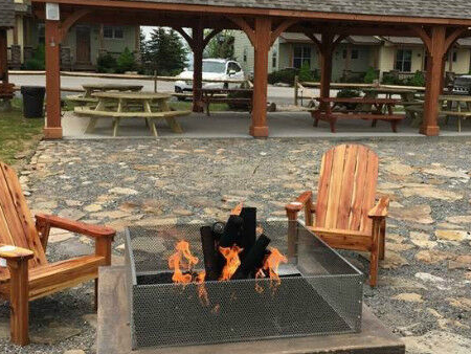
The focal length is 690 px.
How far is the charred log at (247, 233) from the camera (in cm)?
342.0
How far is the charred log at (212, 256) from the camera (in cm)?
335.2
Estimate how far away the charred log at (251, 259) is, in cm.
328.7
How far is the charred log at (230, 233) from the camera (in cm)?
336.9
